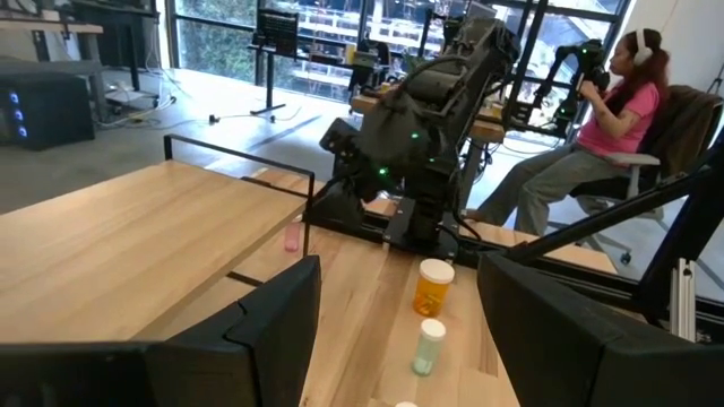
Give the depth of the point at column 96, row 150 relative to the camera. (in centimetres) 278.2 cm
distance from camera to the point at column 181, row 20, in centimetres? 447.0 cm
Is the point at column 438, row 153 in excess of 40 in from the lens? nope
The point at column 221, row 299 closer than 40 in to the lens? yep
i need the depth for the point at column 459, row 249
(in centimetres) 62.0 cm
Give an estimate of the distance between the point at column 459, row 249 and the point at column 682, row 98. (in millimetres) 1826 mm
